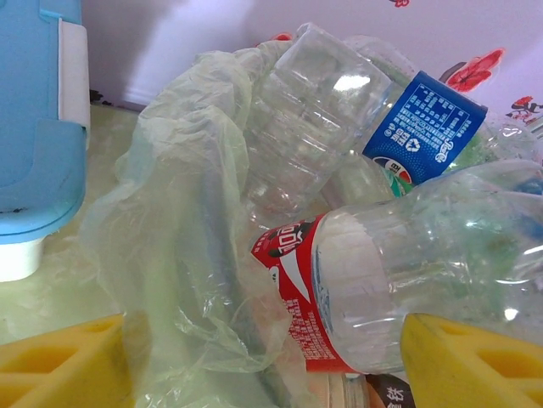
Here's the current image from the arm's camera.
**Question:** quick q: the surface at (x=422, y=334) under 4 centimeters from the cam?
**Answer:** no

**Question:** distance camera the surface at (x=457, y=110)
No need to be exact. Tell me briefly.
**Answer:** Estimated at 17 centimeters.

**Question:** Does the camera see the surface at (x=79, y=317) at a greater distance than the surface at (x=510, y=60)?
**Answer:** no

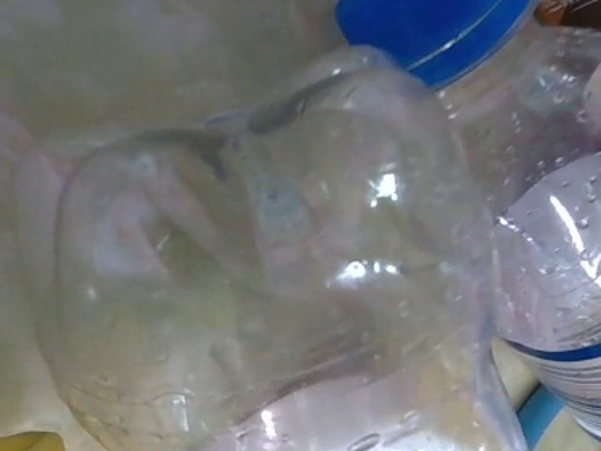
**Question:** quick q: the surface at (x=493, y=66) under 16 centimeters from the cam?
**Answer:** yes

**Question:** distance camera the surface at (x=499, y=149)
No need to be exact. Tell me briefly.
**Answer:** Estimated at 11 centimeters.

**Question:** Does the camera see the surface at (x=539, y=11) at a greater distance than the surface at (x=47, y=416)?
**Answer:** yes

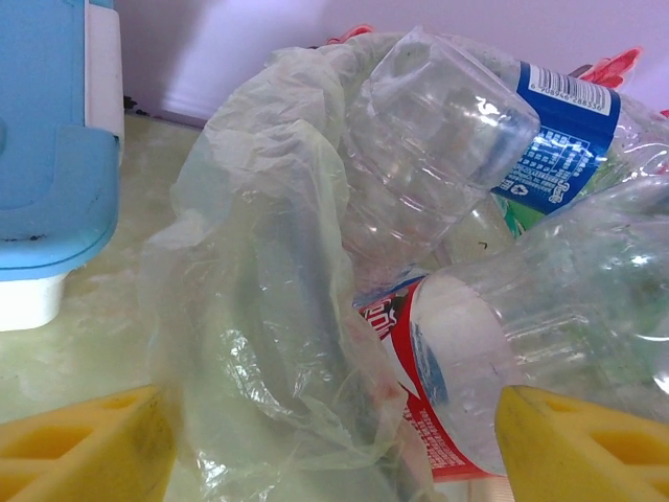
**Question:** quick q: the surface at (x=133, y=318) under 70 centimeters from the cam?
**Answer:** yes

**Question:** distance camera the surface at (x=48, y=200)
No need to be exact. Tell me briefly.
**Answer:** Estimated at 18 centimeters.

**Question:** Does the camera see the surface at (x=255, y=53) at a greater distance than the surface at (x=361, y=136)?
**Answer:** yes

